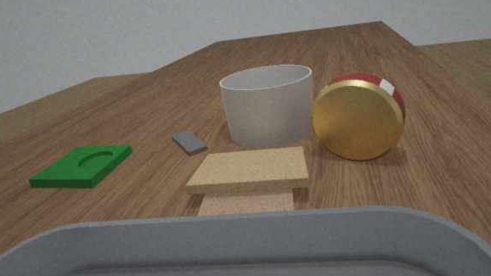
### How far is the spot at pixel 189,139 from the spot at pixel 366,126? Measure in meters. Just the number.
0.23

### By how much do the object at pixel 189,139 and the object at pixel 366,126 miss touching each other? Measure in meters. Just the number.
0.14

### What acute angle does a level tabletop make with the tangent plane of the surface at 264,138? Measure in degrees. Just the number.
86

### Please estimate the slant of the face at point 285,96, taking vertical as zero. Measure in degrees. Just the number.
1

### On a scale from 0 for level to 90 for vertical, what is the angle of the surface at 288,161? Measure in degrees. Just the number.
9

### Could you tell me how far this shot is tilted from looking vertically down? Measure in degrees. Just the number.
66

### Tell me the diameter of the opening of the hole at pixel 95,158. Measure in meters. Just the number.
0.04

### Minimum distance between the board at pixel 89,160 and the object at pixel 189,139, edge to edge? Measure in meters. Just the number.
0.06

